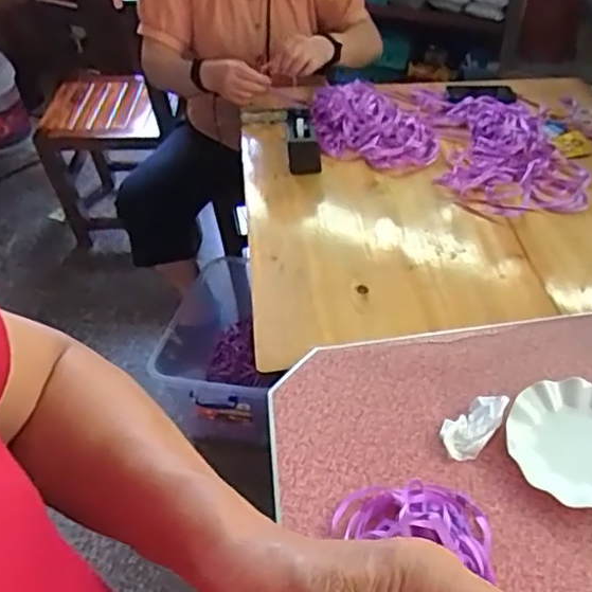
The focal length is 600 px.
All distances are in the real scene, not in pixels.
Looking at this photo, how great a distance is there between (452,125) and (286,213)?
0.452 metres

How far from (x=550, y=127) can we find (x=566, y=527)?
935 mm

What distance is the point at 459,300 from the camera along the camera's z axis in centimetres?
98.5

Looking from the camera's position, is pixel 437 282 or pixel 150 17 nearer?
pixel 437 282

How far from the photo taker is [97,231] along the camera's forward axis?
7.406 feet

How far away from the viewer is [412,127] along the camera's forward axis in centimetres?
127.4

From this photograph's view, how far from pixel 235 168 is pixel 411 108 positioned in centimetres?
54.2

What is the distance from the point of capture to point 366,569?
0.212 metres

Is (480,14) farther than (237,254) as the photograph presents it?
Yes

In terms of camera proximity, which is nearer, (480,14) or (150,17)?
(150,17)

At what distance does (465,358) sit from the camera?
803mm

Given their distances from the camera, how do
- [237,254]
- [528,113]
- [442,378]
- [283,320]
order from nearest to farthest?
[442,378] < [283,320] < [528,113] < [237,254]

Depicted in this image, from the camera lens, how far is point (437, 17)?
8.032ft

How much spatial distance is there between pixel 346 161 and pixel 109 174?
1411mm

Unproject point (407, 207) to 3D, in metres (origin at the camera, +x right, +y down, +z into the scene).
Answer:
(0.219, -0.167, 1.149)

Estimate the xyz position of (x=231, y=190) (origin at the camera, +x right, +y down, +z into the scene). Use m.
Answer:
(-0.153, -0.282, 1.774)

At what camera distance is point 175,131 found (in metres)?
1.804

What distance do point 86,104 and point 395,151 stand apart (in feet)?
4.352

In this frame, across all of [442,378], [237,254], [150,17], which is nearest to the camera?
[442,378]

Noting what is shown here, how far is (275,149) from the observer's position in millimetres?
1376

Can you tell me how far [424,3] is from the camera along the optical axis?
2.539m

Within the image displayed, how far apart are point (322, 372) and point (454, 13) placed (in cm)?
218.4

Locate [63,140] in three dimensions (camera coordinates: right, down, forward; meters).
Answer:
(-0.656, -0.449, 2.064)
